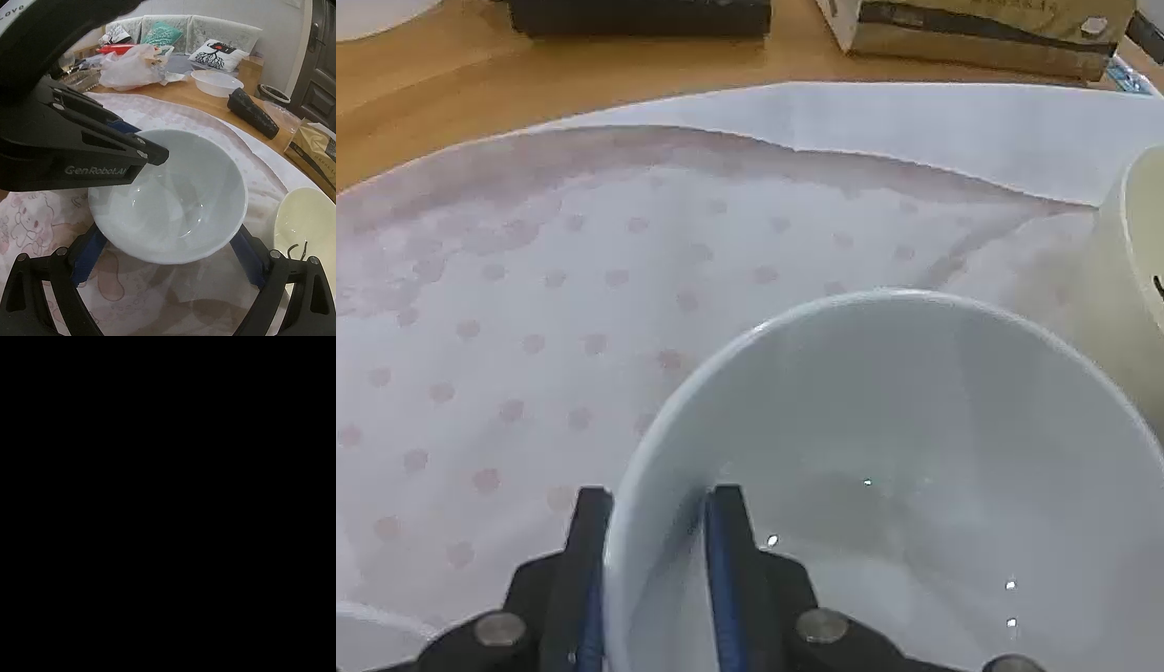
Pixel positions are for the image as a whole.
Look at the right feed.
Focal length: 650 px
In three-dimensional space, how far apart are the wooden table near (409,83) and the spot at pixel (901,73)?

Close to 22.2 cm.

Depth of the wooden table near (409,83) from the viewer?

It's about 23.7 cm away.

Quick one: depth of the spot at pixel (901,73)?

Roughly 27.5 cm.

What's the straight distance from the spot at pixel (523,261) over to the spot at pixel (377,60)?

My estimate is 15.2 cm.

